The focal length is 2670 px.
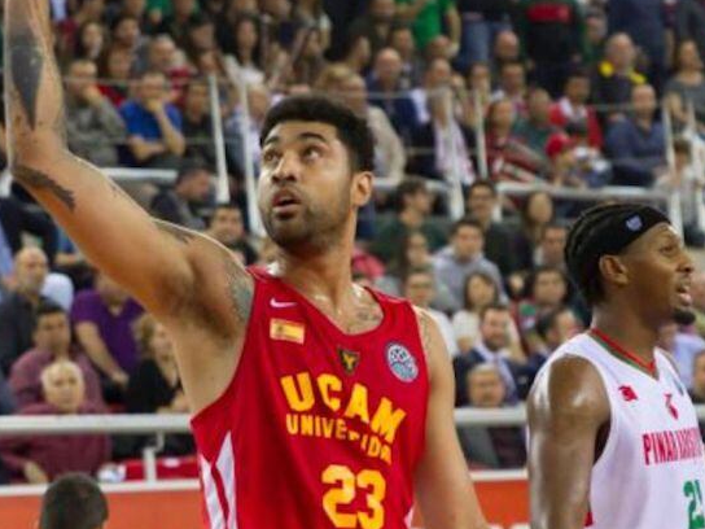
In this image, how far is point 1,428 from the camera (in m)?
12.3

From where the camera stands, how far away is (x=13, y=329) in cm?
1447

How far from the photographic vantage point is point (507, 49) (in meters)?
21.1

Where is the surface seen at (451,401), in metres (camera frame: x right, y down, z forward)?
(0.23, 0.32, 6.24)

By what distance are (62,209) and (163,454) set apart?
8543 mm

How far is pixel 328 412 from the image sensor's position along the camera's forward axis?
232 inches

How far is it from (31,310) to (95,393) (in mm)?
881

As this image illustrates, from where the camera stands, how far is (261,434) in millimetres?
5832

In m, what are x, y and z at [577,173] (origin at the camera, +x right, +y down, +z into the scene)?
(1.68, -0.68, 19.98)

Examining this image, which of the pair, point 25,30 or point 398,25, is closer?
point 25,30

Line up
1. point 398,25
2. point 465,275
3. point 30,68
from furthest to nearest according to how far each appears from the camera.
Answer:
point 398,25
point 465,275
point 30,68

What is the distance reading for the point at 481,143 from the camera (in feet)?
64.3

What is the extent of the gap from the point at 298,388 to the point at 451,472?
0.57 m

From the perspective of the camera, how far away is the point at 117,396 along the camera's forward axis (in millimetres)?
14351

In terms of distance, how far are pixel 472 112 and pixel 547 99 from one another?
0.89 m

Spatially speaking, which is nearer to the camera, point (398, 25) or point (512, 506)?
point (512, 506)

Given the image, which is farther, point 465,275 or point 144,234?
point 465,275

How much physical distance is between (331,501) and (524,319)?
36.8ft

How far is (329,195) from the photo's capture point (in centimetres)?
592

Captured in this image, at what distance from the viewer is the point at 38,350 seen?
13.9m

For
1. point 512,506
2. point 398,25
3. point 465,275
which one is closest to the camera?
point 512,506

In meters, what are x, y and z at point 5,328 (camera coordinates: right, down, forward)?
(-1.88, 0.35, 14.45)

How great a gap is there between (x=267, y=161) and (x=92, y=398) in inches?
315
